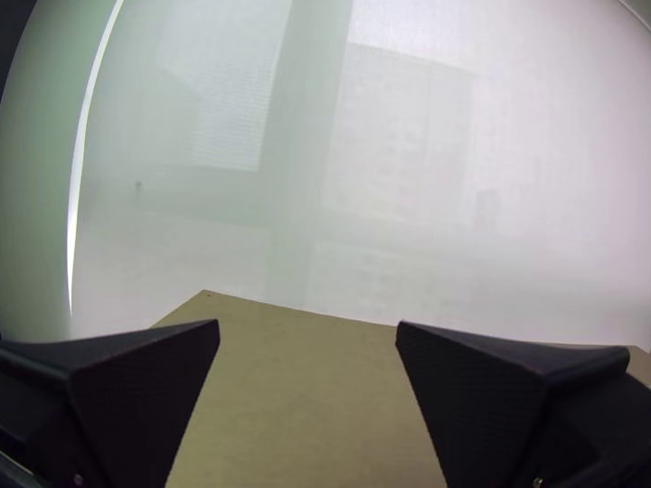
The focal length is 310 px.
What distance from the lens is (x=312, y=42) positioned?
1.665ft

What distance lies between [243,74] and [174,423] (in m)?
0.593

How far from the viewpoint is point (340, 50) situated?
1.677 feet

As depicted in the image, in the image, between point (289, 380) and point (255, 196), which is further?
point (255, 196)

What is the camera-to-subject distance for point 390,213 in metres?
0.559

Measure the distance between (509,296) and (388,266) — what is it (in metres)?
0.288

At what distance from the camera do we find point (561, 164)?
1.775 feet

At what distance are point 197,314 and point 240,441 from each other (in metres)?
0.276

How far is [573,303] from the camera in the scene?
584mm

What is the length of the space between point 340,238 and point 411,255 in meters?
0.138

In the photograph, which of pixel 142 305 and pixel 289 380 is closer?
pixel 289 380

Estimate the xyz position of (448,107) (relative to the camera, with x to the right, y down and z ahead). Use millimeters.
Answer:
(240, -262, 530)

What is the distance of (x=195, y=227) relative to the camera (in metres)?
0.559

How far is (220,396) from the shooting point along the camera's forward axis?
283 mm

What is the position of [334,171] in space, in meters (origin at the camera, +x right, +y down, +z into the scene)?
(0.017, -0.129, 0.547)

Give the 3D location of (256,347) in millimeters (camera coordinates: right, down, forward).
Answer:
(-94, 142, 405)

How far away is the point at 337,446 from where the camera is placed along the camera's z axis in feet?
0.793

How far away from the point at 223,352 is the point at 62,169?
0.615m

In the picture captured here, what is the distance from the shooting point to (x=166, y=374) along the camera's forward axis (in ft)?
0.222

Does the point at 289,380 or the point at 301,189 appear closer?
the point at 289,380

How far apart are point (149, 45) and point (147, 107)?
0.517ft
